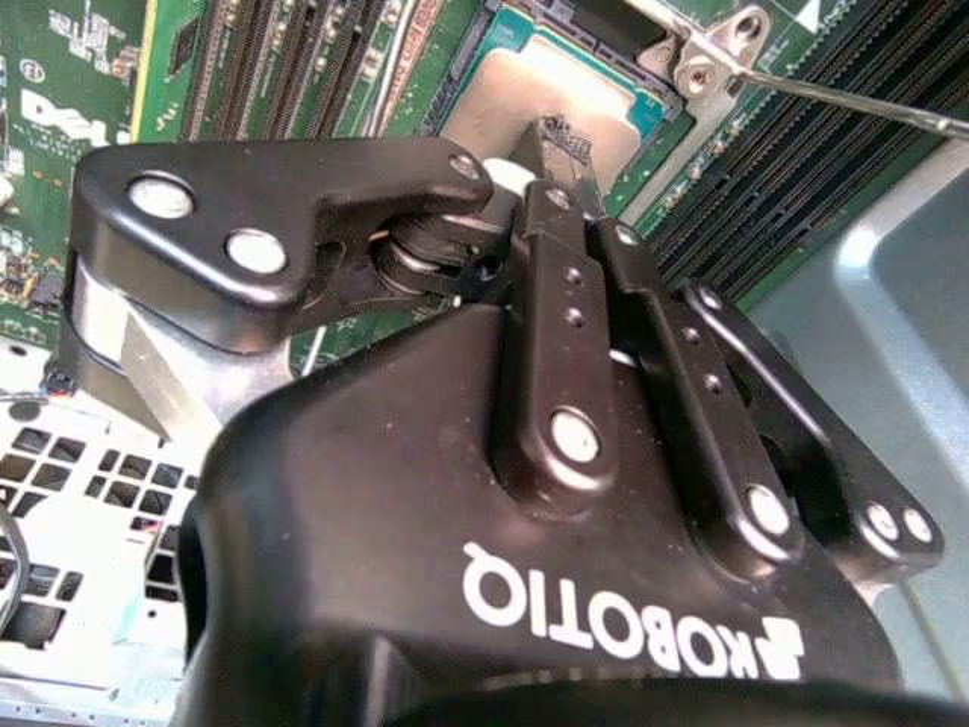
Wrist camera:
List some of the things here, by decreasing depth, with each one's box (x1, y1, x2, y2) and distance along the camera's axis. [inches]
1. perforated metal panel: [0, 339, 201, 727], 9.5 in
2. black memory slot: [648, 2, 969, 295], 6.0 in
3. black memory slot: [318, 0, 385, 138], 5.8 in
4. green circuit board: [0, 0, 855, 364], 5.5 in
5. black memory slot: [210, 0, 265, 139], 5.5 in
6. black memory slot: [259, 0, 313, 139], 5.4 in
7. black memory slot: [263, 0, 329, 138], 5.2 in
8. black memory slot: [418, 0, 501, 136], 5.2 in
9. black memory slot: [224, 0, 282, 138], 5.2 in
10. black memory slot: [180, 0, 227, 139], 5.2 in
11. black memory slot: [306, 0, 372, 138], 5.2 in
12. metal lever: [627, 0, 969, 141], 3.8 in

